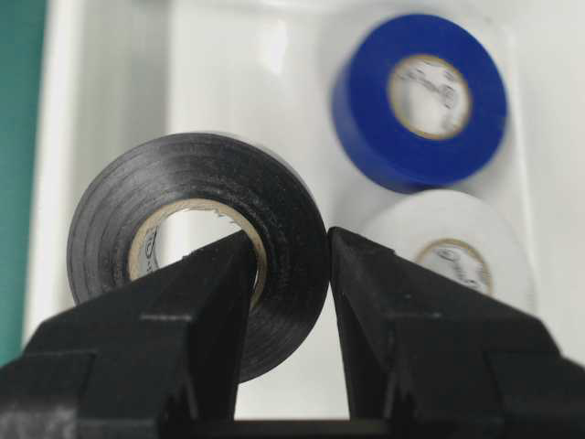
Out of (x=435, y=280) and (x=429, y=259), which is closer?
(x=435, y=280)

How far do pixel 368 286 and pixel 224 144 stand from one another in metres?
0.05

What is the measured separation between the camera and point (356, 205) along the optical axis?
0.25 m

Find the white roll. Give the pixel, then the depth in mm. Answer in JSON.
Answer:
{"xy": [410, 240], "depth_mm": 232}

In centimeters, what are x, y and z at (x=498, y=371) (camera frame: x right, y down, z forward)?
(2.8, 1.9, 7.8)

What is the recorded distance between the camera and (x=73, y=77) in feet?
0.63

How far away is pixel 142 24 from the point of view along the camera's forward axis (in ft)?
0.79

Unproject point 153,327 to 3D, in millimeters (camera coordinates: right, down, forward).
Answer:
(-20, 15, 86)

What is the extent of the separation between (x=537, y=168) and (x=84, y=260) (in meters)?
0.21

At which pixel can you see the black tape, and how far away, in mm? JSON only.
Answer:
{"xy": [114, 215], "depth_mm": 141}

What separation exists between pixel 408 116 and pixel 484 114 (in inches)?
1.27

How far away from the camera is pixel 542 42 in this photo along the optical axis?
272 millimetres

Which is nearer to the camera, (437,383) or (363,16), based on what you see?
(437,383)

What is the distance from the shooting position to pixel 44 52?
0.753 feet

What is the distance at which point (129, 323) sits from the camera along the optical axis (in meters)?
0.09

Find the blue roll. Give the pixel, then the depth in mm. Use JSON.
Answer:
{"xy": [366, 137], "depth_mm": 234}

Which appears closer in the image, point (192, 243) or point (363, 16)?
point (192, 243)

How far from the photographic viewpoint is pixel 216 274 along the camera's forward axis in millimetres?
114

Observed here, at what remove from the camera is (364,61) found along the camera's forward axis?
0.792 feet

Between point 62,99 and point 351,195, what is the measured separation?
11.9 cm
